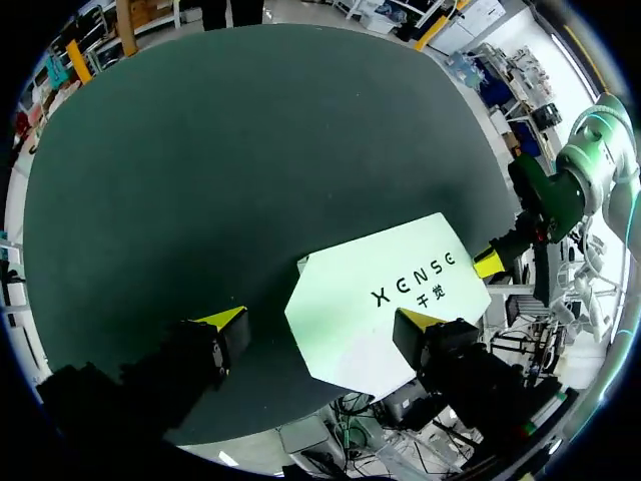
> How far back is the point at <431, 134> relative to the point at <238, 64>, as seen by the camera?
10.2 centimeters
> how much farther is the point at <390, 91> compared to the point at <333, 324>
12.9 centimeters
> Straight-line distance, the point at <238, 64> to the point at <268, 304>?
35.7 centimeters
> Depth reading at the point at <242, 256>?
20.6 centimeters
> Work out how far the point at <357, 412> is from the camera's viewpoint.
81.3 centimeters
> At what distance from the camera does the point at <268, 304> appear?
20.7 centimeters
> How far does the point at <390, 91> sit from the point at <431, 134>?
11.6 centimeters
